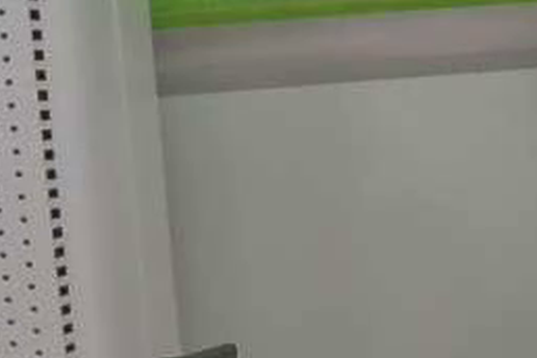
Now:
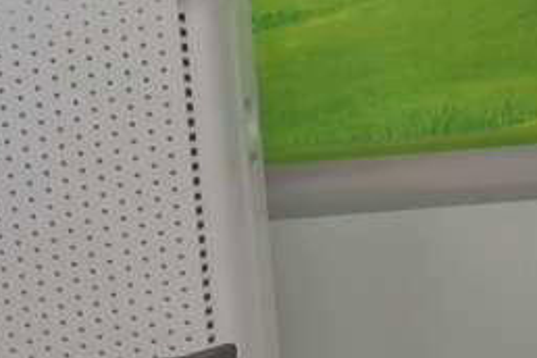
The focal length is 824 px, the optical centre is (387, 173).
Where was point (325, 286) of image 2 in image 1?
[236, 176]
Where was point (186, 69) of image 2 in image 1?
out of view
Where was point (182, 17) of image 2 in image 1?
out of view
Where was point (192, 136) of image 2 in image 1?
out of view
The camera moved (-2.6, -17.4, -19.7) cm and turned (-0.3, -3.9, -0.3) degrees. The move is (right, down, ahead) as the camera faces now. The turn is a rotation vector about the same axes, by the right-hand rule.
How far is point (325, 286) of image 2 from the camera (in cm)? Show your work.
Match in image 1: (236, 176)
Lens distortion: small
With the camera's turn undone = (236, 176) rotated by (0.3, 3.9, 0.3) degrees = (293, 171)
Parallax in y = 171 - 286 = -115 px
Pixels from centre = 171 - 173 = -2 px
Depth = (focal length * move down - pixels from centre * move ahead) / parallax = (824 * (-17.4) - (-2) * (-19.7)) / (-115) = (-14337.6 - 39.4) / (-115) = -14377 / (-115) = 125.0 cm
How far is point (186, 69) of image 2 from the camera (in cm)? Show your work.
Match in image 1: out of view, so can't triangulate
Depth: about 75.4 cm
